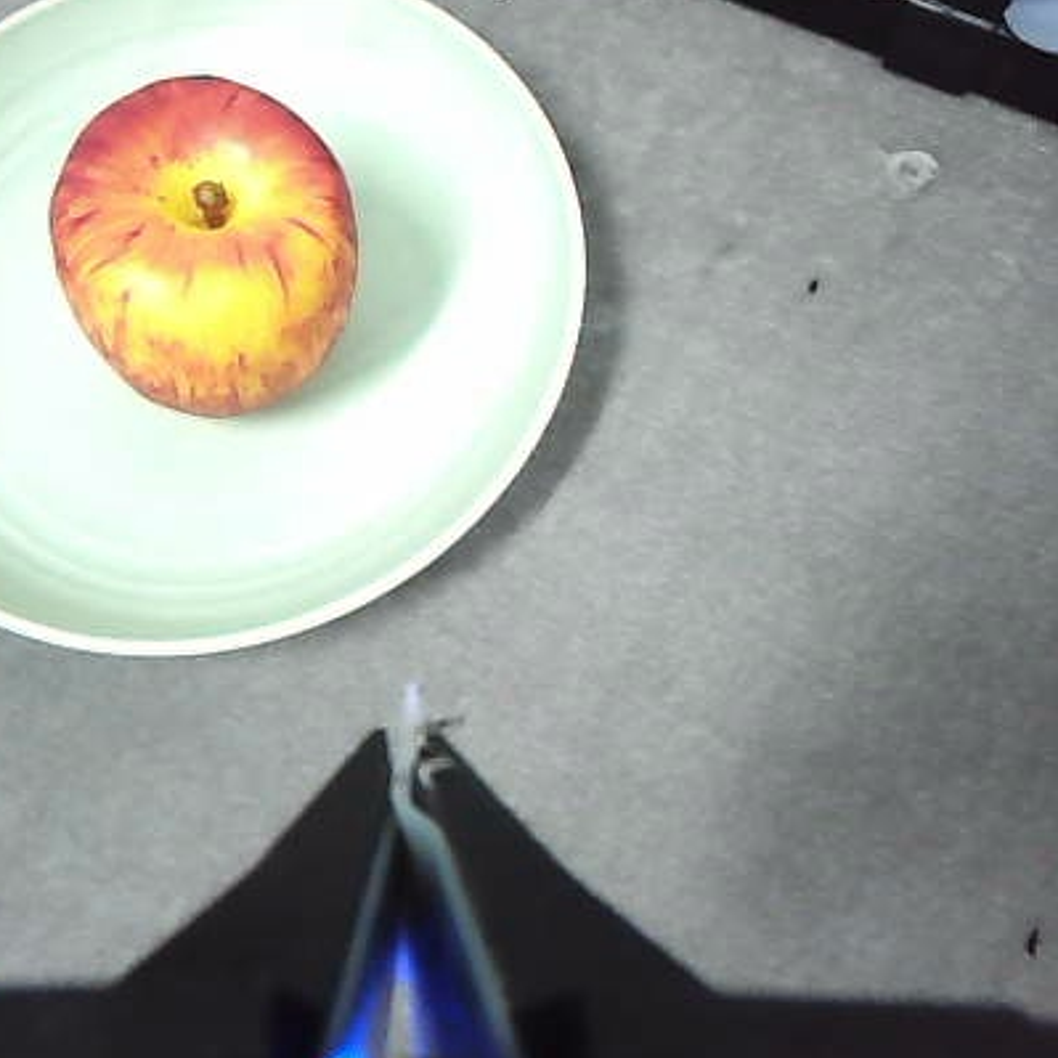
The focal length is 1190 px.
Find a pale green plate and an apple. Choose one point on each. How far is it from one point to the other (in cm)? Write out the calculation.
Pale green plate: at (83, 515), depth ~ 30.3 cm
Apple: at (202, 205), depth ~ 26.0 cm
Offset in the image plane ~ 7.7 cm
Depth offset = 30.3 - 26.0 = 4.3 cm
Distance = sqrt(offset in the image plane**2 + depth offset**2) = sqrt(7.7**2 + 4.3**2) = 8.8 cm
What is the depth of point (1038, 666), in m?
0.28
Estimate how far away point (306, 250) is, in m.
0.26
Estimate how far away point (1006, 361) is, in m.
0.31
